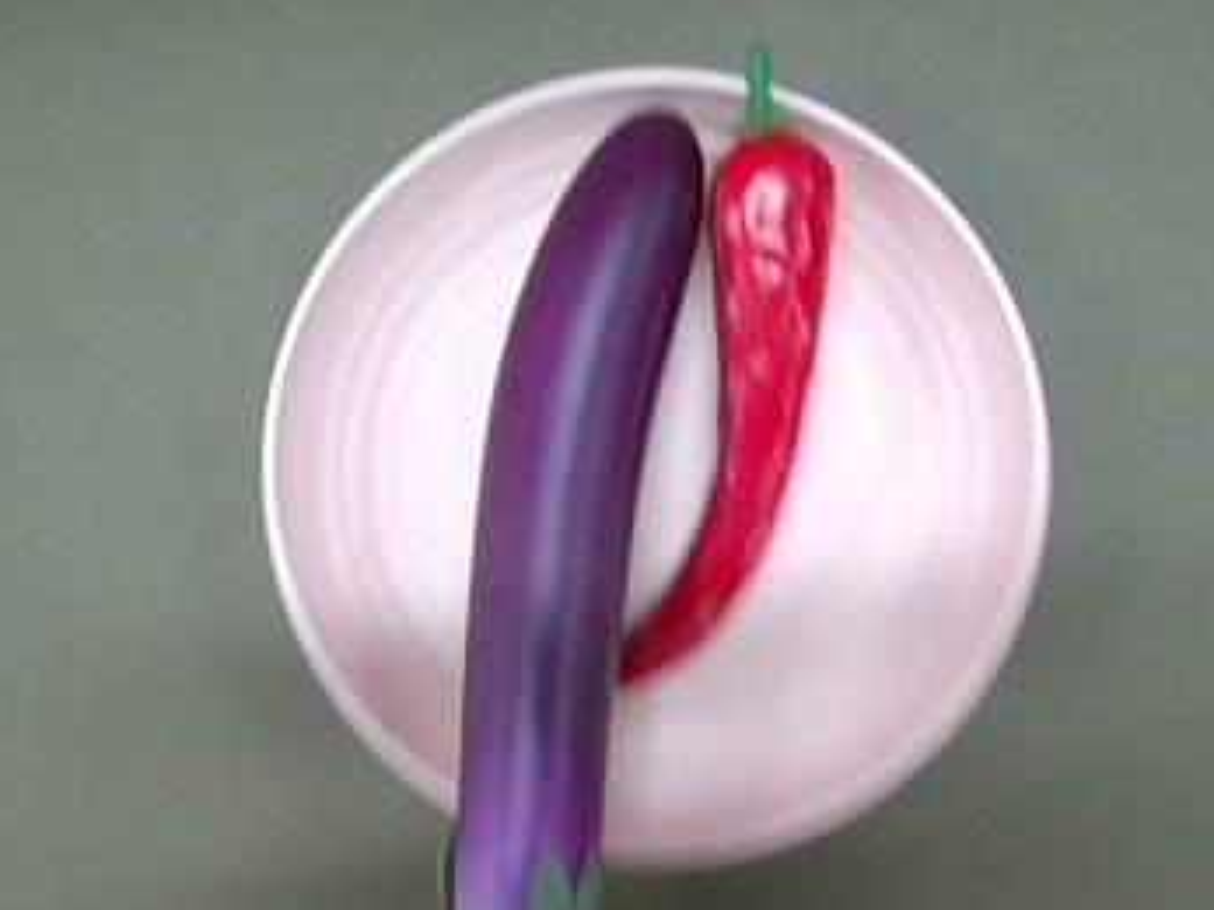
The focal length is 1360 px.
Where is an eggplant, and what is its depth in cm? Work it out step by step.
Location: (568, 547)
Opposite edges: (471, 610), (620, 632)
Size in the image = √((620 − 471)² + (632 − 610)²) = 151 px
True size ≈ 3.6 cm
Depth = focal length × true size ÷ size in the image = 1360 × 3.6 ÷ 151 = 32.4 cm
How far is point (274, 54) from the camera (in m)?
0.357
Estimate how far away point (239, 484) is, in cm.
36.9
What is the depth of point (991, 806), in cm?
36.3
